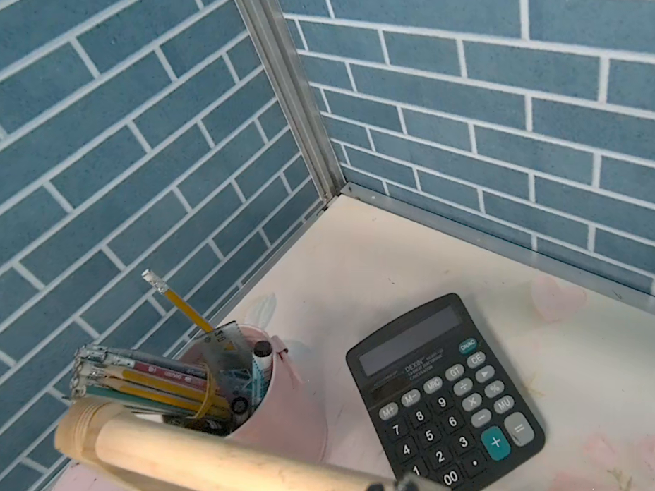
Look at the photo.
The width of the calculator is 12.1 cm.
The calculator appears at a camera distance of 39.2 cm.
